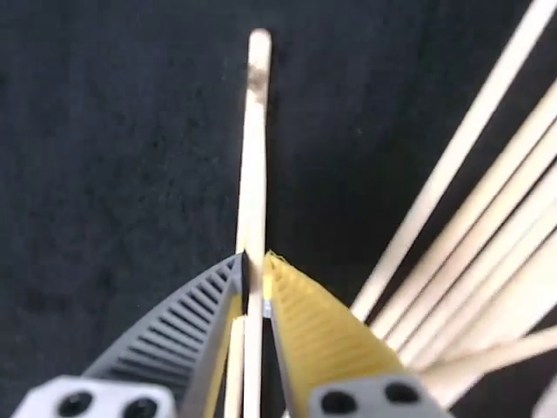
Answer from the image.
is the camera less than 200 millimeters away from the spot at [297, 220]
Yes.
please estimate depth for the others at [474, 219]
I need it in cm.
Around 11.8 centimeters.
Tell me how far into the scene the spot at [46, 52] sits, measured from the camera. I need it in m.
Around 0.101 meters.
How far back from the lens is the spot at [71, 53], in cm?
Around 10.1 centimeters.
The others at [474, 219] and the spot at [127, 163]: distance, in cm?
Around 10.3 centimeters.
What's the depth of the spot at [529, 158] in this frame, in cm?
Around 11.1 centimeters.
